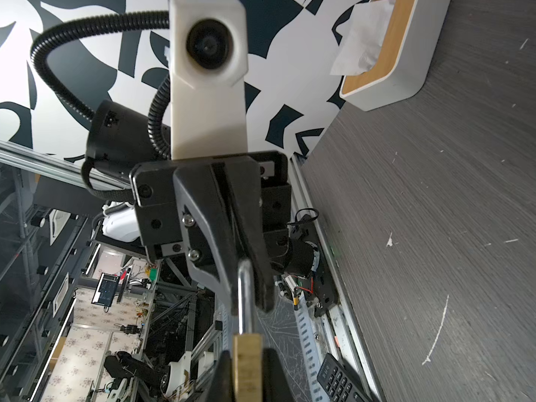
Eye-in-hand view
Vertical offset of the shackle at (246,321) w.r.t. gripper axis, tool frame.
Up 1.0 inches

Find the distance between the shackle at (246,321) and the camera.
3.1 inches

